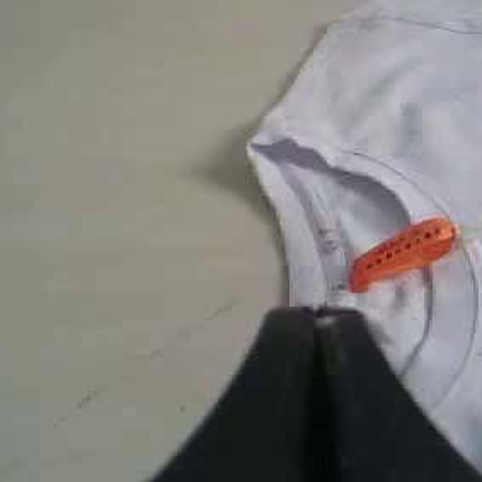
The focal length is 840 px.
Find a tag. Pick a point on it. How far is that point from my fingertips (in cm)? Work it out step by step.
Where the fingertips would meet: at (321, 369), depth ≈ 12.0 cm
Tag: at (402, 254), depth ≈ 35.8 cm
Forward = object depth - fingertip depth = 35.8 - 12.0 = 23.8 cm
Right of the fingertips ≈ 3.8 cm
Down from the fingertips ≈ 1.5 cm
Straight-line distance = √(forward² + right² + down²) = √(23.8² + 3.8² + 1.5²) = 24.1 cm
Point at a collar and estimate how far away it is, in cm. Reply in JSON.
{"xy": [453, 307], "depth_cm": 34.8}
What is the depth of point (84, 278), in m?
0.384
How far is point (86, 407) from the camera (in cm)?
32.7
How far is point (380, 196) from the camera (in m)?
0.410
